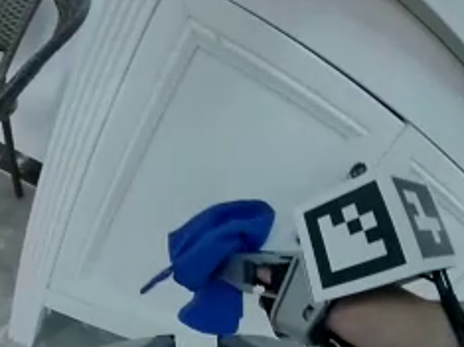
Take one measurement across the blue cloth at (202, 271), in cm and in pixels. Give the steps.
Real size ≈ 13.2 cm
Edges: (184, 324), (226, 203)
Apparent size = sqrt((226 - 184)^2 + (324 - 203)^2) = 128 px
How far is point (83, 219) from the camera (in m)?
0.368
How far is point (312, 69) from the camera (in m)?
0.276
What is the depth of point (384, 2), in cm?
23.9
